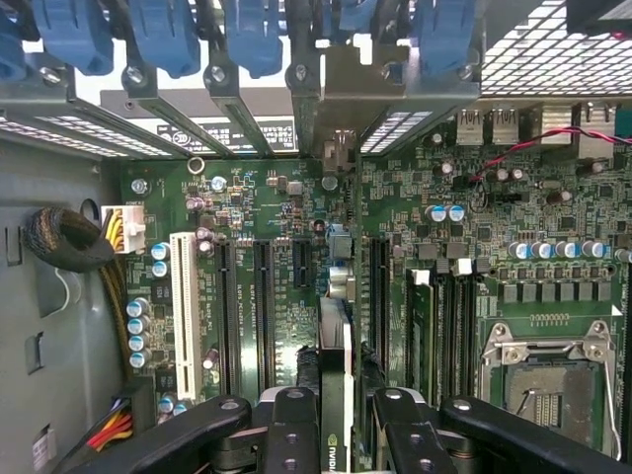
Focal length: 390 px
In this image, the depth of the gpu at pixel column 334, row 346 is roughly 13.4 centimeters.
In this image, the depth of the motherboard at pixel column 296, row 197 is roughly 20.6 centimeters.
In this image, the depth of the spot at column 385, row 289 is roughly 20.7 centimeters.
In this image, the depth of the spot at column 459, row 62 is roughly 8.9 centimeters.
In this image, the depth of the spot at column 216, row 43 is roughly 9.2 centimeters.
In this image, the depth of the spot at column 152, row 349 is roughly 20.9 centimeters.
